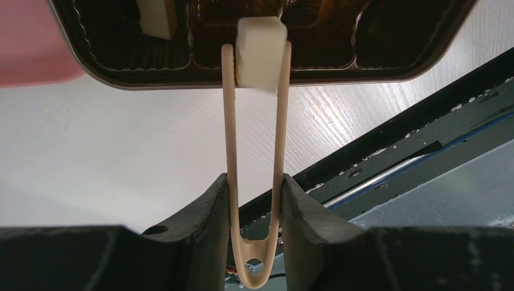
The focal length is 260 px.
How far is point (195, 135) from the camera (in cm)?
22.3
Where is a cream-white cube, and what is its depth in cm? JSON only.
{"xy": [261, 39], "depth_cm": 9.5}
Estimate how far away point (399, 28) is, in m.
0.147
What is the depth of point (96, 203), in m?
0.259
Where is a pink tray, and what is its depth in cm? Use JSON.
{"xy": [38, 62], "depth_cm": 15.4}
